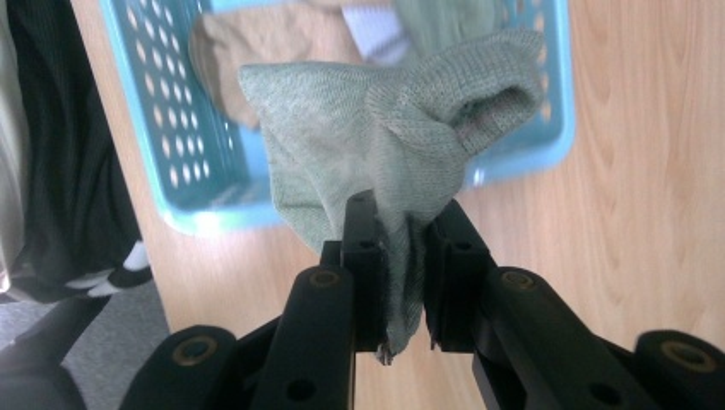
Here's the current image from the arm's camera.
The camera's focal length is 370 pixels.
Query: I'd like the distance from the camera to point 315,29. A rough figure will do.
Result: Approximately 24 centimeters.
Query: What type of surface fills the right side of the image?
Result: A light wood-grain surface
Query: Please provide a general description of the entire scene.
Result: A black two-jawed gripper holds a pale green knitted sock in the foreground. Behind it, a blue plastic basket with perforated sides contains more fabric items in beige, green and a pale bluish shade. Dark fabric and a grey floor are visible at the left side of the image.
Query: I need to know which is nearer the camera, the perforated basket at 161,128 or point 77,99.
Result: The perforated basket at 161,128.
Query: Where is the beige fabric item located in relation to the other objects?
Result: The beige fabric item is inside the blue basket.
